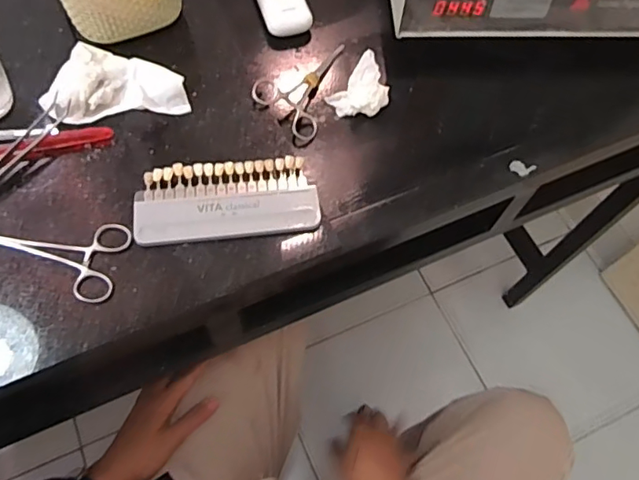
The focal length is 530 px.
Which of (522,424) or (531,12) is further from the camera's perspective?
(522,424)

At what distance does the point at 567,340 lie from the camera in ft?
4.23

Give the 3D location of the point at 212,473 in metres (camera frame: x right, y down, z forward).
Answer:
(-0.108, 0.235, 0.537)

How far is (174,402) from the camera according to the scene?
22.31 inches

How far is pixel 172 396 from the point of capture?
569 mm

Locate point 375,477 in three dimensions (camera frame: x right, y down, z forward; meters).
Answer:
(0.057, 0.244, 0.551)

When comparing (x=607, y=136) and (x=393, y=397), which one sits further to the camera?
(x=393, y=397)

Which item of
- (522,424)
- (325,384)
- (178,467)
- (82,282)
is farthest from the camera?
(325,384)

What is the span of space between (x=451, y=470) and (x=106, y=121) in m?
0.49

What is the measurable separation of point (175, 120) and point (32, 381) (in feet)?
0.79

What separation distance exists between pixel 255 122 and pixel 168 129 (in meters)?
0.08

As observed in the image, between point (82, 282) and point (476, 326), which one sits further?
point (476, 326)

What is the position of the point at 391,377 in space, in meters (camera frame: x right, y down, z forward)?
(0.159, 0.305, 1.192)

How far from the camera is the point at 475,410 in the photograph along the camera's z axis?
0.64 m

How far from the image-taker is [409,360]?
1199 mm

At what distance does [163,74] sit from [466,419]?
19.99 inches

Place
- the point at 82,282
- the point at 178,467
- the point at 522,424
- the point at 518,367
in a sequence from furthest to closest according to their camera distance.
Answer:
1. the point at 518,367
2. the point at 522,424
3. the point at 178,467
4. the point at 82,282

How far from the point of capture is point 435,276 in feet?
3.94

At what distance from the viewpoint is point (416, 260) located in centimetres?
57.2

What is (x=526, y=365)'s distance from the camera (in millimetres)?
1346

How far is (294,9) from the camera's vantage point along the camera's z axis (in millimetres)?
538

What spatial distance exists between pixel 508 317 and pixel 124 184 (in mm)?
1160

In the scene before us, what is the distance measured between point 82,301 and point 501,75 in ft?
1.50
